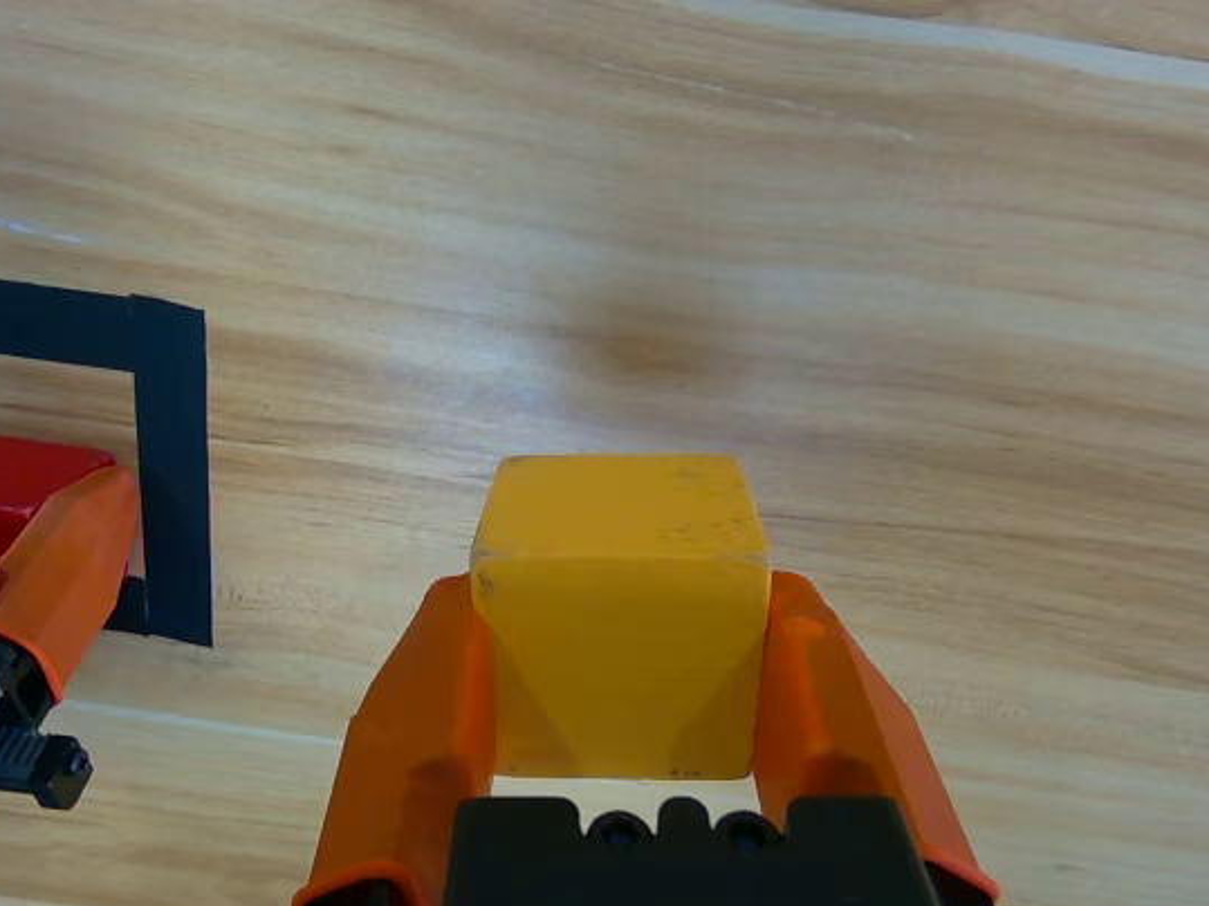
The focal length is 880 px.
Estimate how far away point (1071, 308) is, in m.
0.217
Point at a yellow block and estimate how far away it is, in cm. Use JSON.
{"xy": [620, 566], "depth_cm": 12.1}
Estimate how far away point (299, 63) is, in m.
0.203
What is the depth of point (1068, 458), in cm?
23.3
